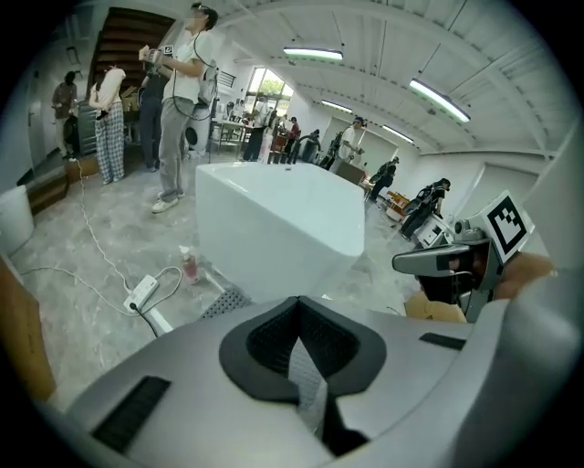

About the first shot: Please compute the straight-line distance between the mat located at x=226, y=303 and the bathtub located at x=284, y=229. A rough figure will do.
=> 54 cm.
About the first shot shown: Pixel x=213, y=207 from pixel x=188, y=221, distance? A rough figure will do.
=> 64 cm.
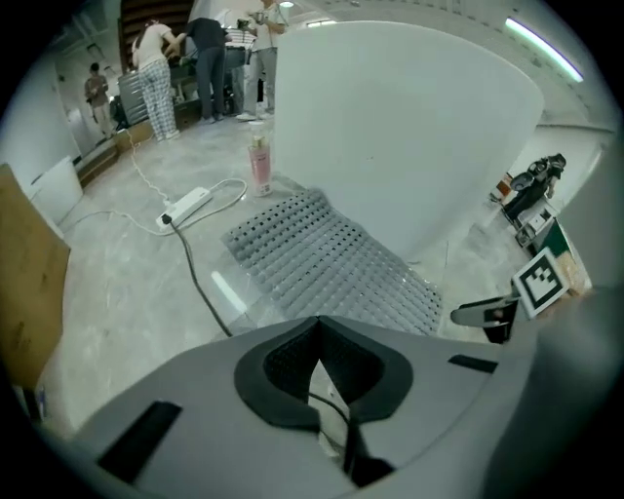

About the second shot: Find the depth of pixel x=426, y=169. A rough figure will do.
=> 26 cm.
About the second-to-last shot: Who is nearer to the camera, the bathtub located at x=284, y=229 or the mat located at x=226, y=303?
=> The bathtub.
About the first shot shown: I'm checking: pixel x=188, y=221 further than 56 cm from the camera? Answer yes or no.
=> Yes.
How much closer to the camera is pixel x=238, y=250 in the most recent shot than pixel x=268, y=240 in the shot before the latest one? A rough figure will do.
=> 10 cm.
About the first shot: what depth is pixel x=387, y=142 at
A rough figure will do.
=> 344 cm.
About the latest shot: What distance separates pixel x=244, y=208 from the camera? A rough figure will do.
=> 47 cm.
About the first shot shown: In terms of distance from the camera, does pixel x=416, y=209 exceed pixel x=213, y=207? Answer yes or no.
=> Yes.
